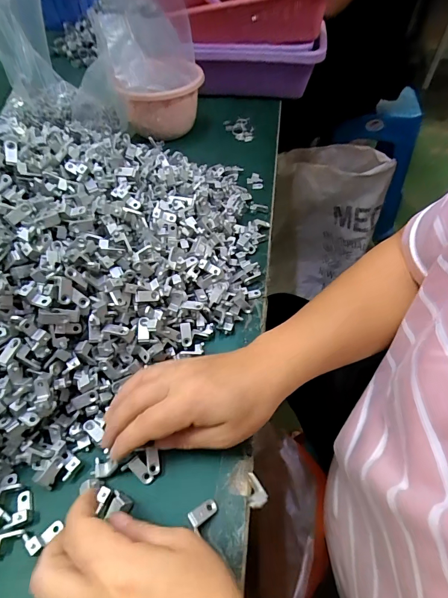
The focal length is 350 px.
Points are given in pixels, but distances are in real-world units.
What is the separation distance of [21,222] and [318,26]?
1.771 ft

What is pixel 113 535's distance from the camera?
196 millimetres

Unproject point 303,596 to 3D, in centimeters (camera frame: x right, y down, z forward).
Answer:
(9.1, 34.0, 40.3)

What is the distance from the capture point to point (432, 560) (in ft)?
0.558

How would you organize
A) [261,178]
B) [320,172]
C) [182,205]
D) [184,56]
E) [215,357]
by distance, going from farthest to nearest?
[320,172]
[184,56]
[261,178]
[182,205]
[215,357]

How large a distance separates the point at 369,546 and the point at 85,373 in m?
0.249

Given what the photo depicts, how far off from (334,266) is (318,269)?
55 mm

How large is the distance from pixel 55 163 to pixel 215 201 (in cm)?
18.2

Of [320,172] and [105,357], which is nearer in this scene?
[105,357]

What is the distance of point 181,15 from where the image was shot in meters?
0.546

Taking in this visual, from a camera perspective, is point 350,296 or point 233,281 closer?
point 350,296

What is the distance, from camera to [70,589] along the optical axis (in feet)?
0.607

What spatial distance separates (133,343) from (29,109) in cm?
51.4

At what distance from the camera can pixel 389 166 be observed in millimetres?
854

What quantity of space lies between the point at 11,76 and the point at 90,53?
0.345 meters

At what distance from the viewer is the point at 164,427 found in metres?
0.249

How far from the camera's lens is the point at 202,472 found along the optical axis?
280 mm

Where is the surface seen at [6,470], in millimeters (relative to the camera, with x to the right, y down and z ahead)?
(-172, 136, 279)

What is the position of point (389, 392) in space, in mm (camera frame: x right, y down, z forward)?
(134, 76, 285)

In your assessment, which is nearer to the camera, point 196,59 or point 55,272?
point 55,272

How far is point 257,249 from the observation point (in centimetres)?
43.5

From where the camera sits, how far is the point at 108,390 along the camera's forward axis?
30.6 centimetres

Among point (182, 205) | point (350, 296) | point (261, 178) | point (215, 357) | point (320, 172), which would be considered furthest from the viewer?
point (320, 172)
